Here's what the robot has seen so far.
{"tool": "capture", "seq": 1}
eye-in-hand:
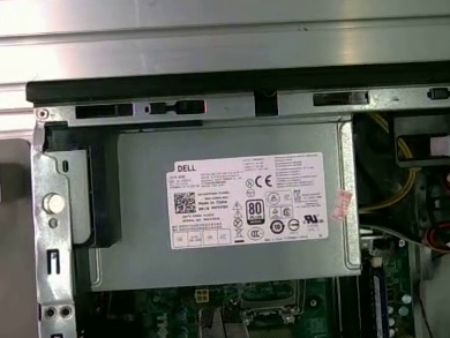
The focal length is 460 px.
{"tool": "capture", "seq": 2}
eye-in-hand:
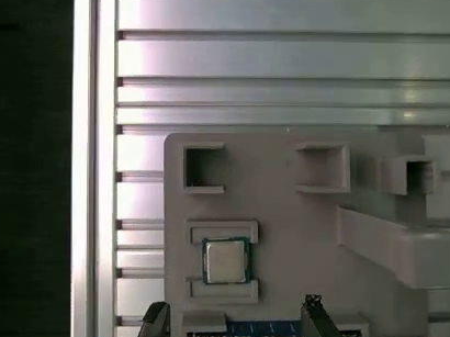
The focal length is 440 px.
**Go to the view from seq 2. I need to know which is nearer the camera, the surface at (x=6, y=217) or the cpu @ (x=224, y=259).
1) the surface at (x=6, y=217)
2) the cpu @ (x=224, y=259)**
2) the cpu @ (x=224, y=259)

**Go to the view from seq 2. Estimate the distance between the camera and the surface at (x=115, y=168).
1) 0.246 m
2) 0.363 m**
2) 0.363 m

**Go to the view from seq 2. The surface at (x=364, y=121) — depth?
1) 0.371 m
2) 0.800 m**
1) 0.371 m

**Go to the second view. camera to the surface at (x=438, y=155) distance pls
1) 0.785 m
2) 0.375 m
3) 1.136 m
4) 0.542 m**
2) 0.375 m

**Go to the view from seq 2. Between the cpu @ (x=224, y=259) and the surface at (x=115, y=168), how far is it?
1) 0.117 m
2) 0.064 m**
1) 0.117 m

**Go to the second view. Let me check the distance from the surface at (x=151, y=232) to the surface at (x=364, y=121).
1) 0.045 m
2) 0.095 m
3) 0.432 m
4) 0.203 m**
4) 0.203 m

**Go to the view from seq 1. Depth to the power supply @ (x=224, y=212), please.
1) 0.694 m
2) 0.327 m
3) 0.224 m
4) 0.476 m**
3) 0.224 m

